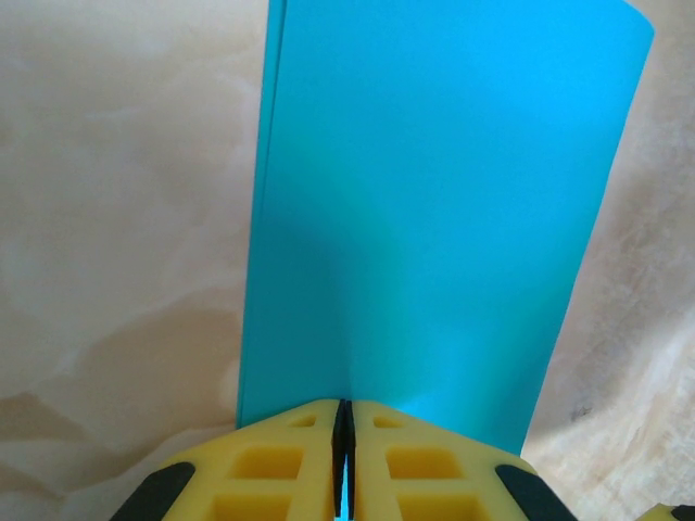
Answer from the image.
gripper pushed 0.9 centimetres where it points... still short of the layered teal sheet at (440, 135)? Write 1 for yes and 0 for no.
1
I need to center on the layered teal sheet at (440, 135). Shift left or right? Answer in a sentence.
Relative to the gripper, the layered teal sheet at (440, 135) is on the right.
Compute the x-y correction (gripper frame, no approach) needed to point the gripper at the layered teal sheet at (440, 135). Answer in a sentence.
The in-plane displacement from the gripper axis to the layered teal sheet at (440, 135) amounts to 1.9 centimetres right and 5.8 centimetres up.
